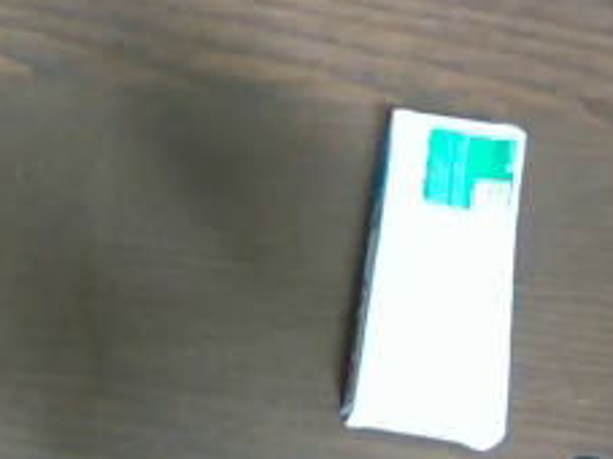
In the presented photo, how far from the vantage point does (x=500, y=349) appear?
1.064 feet

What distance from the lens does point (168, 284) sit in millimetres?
337

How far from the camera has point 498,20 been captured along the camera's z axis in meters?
0.415

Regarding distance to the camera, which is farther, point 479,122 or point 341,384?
point 479,122

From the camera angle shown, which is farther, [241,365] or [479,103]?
[479,103]

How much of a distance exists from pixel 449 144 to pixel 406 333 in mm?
77

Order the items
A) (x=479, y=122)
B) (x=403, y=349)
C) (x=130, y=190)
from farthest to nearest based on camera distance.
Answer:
(x=479, y=122) > (x=130, y=190) > (x=403, y=349)

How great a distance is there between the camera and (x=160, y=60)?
0.372m

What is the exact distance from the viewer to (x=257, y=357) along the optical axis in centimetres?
33.5

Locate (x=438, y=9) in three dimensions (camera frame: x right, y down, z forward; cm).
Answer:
(5.7, -9.9, 41.0)

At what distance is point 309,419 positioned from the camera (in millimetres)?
331

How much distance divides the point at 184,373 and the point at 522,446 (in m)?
0.126

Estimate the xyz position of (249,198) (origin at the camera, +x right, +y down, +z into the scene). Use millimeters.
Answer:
(-24, -13, 357)

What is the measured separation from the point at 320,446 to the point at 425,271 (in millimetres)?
74

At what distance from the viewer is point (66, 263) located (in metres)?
0.331

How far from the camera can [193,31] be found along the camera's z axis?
1.248ft

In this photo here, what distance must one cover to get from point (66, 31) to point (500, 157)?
0.185 metres

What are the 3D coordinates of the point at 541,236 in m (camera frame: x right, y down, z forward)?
(0.092, 0.002, 0.379)

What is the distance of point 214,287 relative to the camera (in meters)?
0.340

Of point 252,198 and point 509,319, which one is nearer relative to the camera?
point 509,319

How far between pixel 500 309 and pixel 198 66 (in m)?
0.156

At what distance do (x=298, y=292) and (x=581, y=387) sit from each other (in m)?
0.111

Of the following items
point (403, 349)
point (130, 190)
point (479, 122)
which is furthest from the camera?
point (479, 122)
